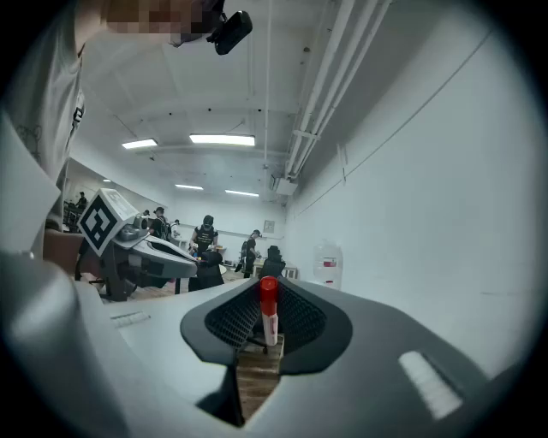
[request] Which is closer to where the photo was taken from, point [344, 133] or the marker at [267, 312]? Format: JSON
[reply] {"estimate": "marker at [267, 312]"}
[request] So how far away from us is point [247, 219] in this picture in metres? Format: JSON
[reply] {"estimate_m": 5.3}
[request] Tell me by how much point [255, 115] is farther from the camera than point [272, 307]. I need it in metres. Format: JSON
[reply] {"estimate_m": 2.0}
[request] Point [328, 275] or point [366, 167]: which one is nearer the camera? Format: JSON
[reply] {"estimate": "point [366, 167]"}
